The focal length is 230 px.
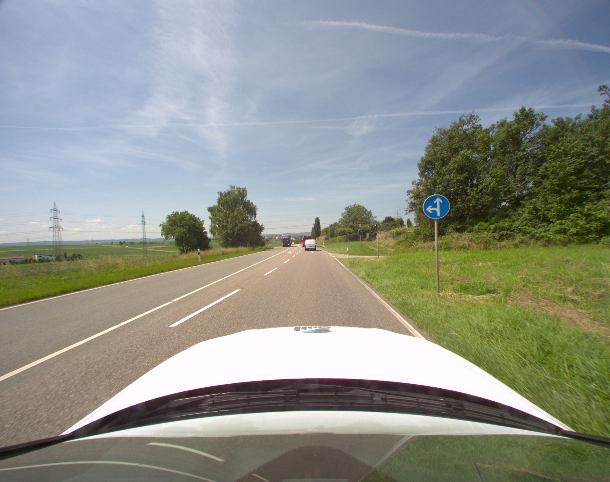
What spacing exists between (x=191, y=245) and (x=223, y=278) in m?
67.7

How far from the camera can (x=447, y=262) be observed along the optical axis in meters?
10.3

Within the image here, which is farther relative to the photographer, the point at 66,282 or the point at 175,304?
the point at 66,282

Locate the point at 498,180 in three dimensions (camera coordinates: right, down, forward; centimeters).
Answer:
(1535, -474, 1855)

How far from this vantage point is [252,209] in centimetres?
5355

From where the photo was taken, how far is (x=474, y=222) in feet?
67.5

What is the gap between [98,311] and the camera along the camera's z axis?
208 inches

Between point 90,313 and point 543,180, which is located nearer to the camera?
point 90,313

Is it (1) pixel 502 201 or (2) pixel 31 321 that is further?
(1) pixel 502 201

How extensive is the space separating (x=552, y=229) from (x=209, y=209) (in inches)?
2111

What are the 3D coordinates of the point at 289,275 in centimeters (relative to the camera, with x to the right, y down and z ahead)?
(-92, 163, 1068)

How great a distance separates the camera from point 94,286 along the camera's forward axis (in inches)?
332

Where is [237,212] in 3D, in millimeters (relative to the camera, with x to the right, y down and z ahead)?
(-13960, -5189, 44625)

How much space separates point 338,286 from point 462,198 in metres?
21.3

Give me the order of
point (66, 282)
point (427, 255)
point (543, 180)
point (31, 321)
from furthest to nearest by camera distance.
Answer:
point (543, 180) → point (427, 255) → point (66, 282) → point (31, 321)

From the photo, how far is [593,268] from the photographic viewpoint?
5792 mm

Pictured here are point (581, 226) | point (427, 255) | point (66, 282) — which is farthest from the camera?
point (581, 226)

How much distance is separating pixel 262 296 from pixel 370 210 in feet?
237

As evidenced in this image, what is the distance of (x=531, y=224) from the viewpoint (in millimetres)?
17083

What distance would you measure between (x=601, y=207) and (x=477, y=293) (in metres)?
17.5

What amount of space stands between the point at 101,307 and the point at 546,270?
12.1 meters

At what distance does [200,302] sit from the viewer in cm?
600

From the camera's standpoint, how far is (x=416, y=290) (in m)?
6.43
